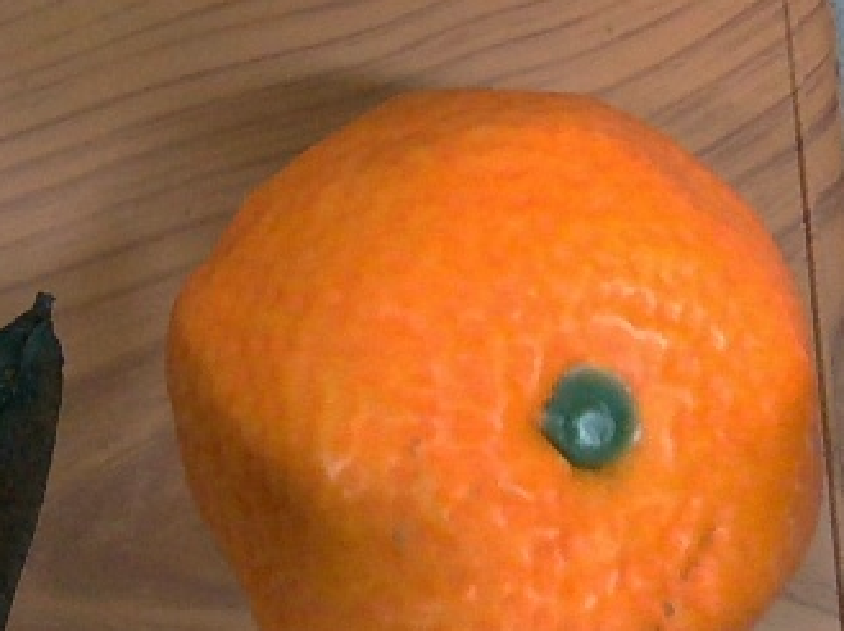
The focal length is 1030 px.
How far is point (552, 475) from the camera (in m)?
0.089
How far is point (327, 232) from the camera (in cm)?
10.0
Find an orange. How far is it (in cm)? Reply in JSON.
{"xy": [496, 383], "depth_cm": 9.0}
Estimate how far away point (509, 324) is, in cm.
9.2
